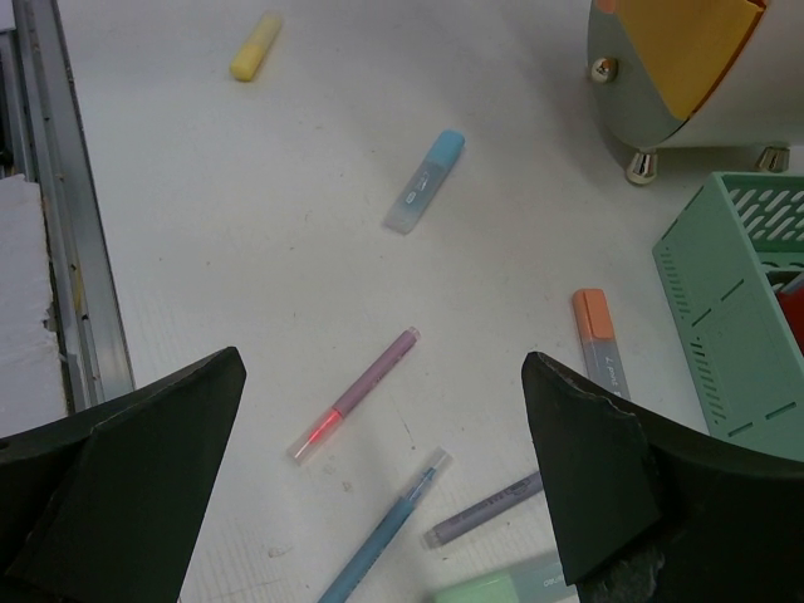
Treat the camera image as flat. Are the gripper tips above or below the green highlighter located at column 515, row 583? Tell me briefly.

In the camera image, the gripper tips are above the green highlighter located at column 515, row 583.

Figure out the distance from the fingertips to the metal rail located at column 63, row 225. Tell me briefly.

About 39.4cm straight-line.

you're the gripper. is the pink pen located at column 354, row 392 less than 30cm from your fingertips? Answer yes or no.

yes

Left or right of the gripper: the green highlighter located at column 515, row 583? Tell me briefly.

The answer is right.

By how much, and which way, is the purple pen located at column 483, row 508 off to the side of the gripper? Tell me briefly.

5.5cm to the right to line up with the purple pen located at column 483, row 508.

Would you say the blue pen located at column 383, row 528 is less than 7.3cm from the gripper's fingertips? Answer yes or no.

no

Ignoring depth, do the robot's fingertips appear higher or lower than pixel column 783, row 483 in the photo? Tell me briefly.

In the photo, the robot's fingertips appear higher than pixel column 783, row 483.

